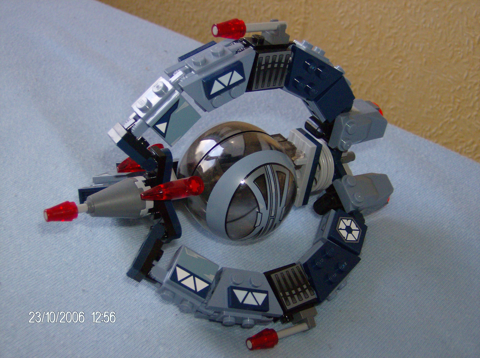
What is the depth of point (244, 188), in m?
0.242
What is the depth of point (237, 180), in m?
0.242
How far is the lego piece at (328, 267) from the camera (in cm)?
26.6
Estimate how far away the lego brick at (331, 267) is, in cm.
26.6
